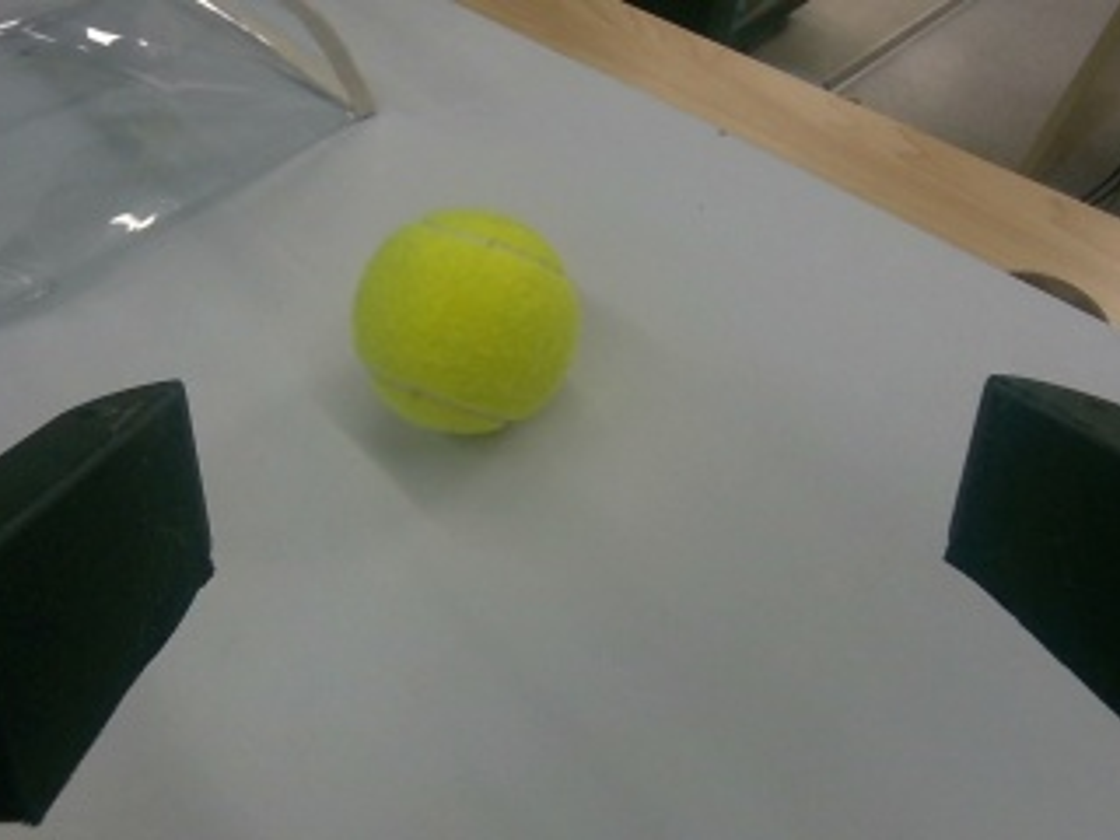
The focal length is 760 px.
Do you know how wide the yellow-green tennis ball near (467, 299) is? Answer in mm. No need to be exact. Number only.
=> 65
please estimate depth for the yellow-green tennis ball near (467, 299)
Answer in mm. No need to be exact. Number only.
=> 205
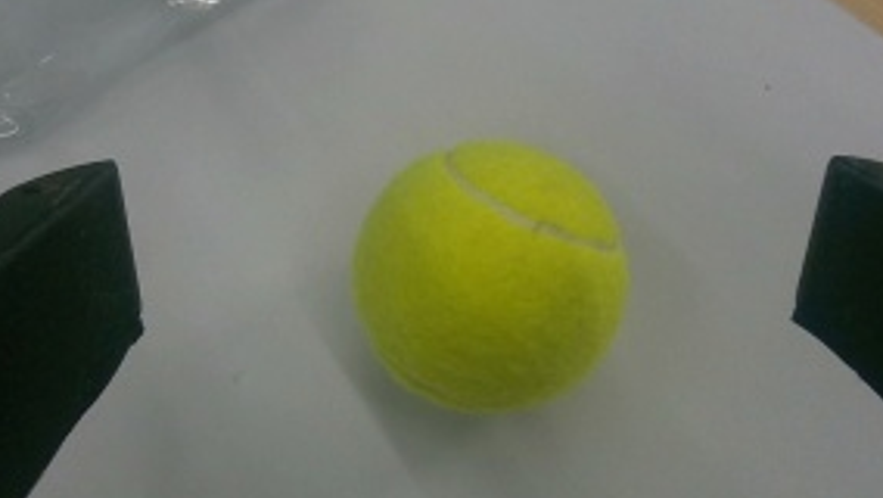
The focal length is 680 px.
please estimate depth for the yellow-green tennis ball near (489, 256)
Answer in mm. No need to be exact. Number only.
=> 144
